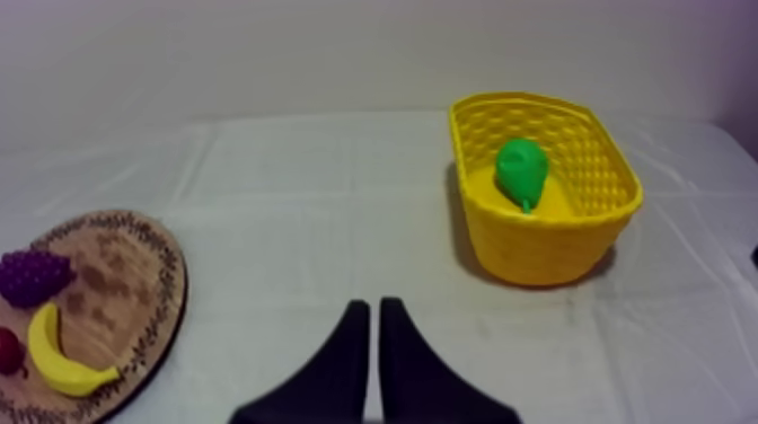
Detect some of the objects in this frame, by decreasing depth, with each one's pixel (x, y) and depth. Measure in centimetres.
1. green toy pear: [521, 167], 47.4 cm
2. yellow basket: [591, 192], 45.7 cm
3. brown round plate: [123, 308], 38.2 cm
4. purple toy grapes: [28, 279], 35.8 cm
5. yellow toy banana: [65, 376], 28.3 cm

